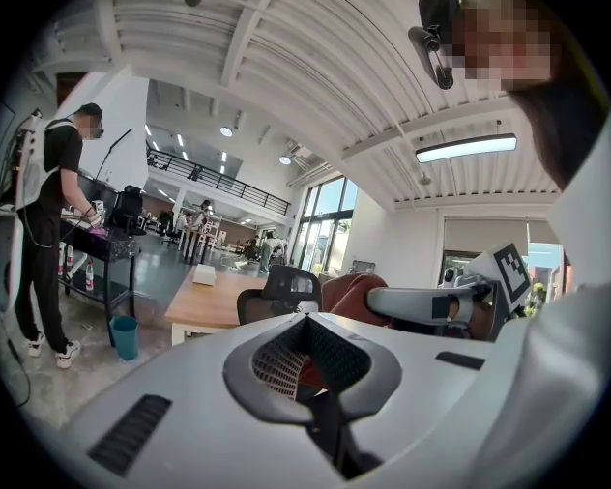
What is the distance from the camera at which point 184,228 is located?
3.374 metres

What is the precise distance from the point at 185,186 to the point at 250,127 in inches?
137.32

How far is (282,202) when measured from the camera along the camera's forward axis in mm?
6491

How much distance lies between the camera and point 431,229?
7.970ft

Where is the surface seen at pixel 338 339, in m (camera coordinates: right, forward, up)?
(0.019, 0.073, -0.054)

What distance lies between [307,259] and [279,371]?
17.977ft

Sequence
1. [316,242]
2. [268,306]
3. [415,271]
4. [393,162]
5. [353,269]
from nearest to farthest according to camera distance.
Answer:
1. [268,306]
2. [393,162]
3. [415,271]
4. [353,269]
5. [316,242]

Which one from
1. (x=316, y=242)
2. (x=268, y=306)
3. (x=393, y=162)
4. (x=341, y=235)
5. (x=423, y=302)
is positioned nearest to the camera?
(x=423, y=302)

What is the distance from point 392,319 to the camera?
129 mm

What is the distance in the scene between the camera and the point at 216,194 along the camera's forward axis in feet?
16.867

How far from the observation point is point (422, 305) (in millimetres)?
103

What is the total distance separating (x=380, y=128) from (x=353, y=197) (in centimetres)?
317.0

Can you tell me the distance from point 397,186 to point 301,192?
451.8cm

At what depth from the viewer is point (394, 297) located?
0.403ft

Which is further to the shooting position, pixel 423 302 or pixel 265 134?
pixel 265 134

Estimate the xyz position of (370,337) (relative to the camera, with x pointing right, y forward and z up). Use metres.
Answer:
(0.035, 0.068, -0.050)

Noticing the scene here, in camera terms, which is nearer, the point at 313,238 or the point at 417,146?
the point at 417,146

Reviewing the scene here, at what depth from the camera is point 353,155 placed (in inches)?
74.43

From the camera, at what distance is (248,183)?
5721mm

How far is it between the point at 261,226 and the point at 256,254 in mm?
1563

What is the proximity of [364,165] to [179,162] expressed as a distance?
21.994 ft

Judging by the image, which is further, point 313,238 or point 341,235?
point 313,238

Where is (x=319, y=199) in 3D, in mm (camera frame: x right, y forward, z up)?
(587, 5937, 1882)
